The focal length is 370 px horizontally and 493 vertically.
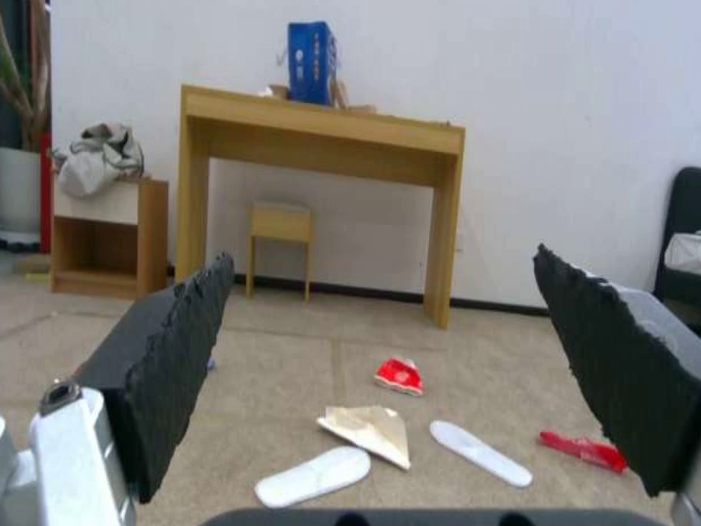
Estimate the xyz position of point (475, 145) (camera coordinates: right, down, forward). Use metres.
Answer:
(0.778, -0.544, 2.277)

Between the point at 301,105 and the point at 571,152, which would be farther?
the point at 571,152

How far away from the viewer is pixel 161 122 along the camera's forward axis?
219.9 cm

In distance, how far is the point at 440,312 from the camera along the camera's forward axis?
1.962 metres

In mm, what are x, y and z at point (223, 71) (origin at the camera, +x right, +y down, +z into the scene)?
(-740, -842, 2180)

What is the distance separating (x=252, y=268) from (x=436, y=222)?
3.544 ft

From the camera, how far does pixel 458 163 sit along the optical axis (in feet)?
6.052

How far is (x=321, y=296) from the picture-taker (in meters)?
2.227

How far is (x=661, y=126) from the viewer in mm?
2296

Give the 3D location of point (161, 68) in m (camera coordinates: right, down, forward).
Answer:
(-1.094, -0.849, 2.167)

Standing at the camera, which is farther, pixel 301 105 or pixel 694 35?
pixel 694 35

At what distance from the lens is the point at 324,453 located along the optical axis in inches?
34.19

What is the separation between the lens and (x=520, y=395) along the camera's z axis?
1.292 m

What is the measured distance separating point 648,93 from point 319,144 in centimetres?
205.8

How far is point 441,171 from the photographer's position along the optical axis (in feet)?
6.741

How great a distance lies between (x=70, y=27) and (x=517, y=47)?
8.538ft

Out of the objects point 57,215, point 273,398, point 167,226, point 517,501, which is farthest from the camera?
point 167,226

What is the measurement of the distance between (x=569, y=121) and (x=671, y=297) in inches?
42.38

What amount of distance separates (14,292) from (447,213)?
2041mm

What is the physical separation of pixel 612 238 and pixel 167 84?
9.377 feet

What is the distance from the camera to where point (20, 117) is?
2466 millimetres

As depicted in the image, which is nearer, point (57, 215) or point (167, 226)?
point (57, 215)

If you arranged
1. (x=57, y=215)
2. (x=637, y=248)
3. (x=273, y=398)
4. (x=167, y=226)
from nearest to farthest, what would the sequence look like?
(x=273, y=398)
(x=57, y=215)
(x=167, y=226)
(x=637, y=248)
